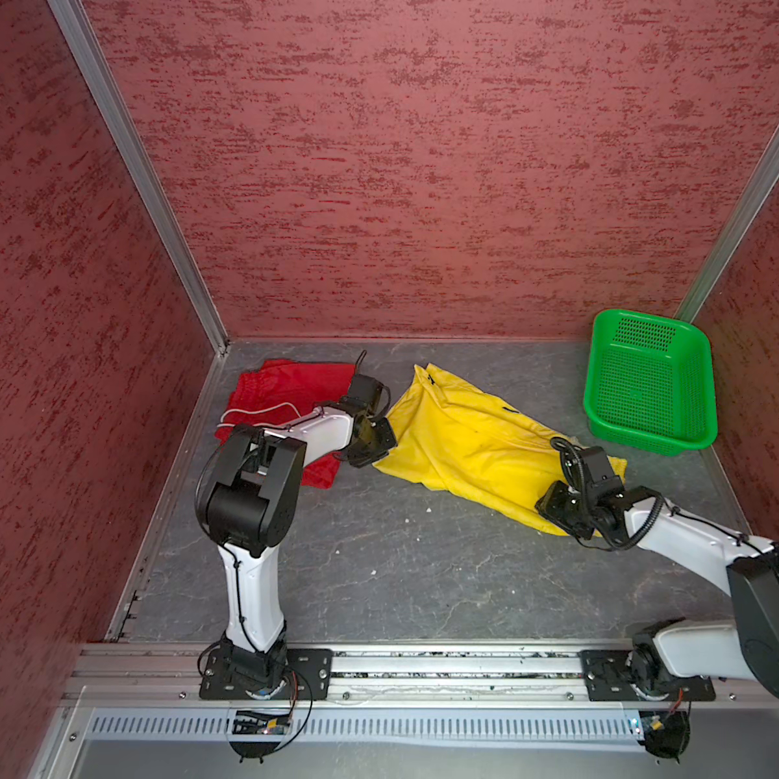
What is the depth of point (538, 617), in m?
0.815
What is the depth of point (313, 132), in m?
0.865
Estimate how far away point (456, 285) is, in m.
1.133
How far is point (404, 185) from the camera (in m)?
0.935
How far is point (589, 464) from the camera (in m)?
0.727
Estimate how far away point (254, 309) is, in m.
1.199
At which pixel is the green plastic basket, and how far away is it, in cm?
(650, 386), 113.7 cm
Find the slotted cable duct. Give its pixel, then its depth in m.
(211, 725), 0.713 m
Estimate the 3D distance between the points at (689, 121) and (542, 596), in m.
0.896
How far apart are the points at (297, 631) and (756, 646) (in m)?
0.657
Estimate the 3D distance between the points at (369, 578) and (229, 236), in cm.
78.1
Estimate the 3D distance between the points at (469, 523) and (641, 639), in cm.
34.4
